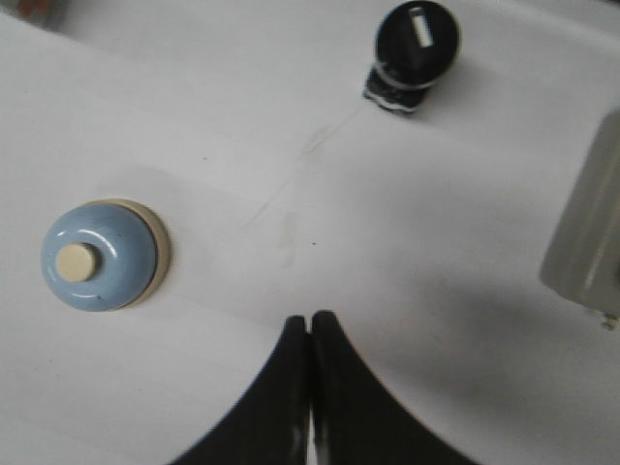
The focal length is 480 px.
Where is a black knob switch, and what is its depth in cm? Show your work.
Position in the image: (417, 47)
Edges: (376, 47), (450, 65)
Size in pixels = √((450 − 376)² + (65 − 47)²) = 76 px
True size ≈ 3.2 cm
Distance = focal length × true size ÷ size in pixels = 480 × 3.2 ÷ 76 = 20.2 cm
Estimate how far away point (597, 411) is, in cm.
27.0
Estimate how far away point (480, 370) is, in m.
0.272
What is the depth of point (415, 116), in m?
0.268
